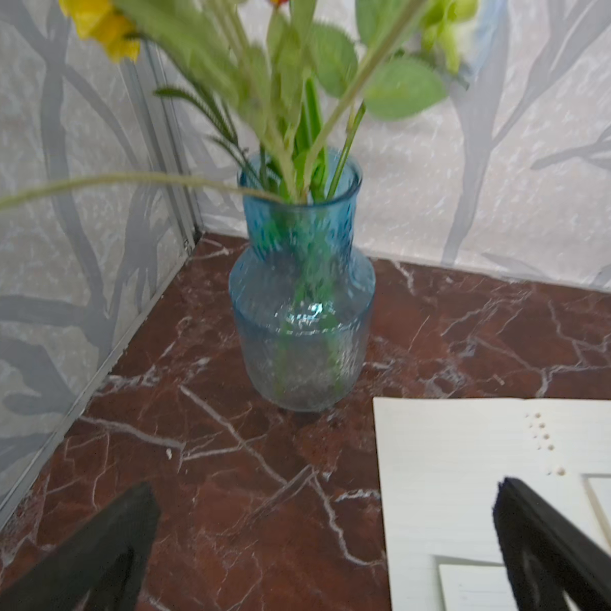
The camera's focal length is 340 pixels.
The straight-line distance between the gripper tips and the notebook at column 451, row 446 is 0.25 meters.
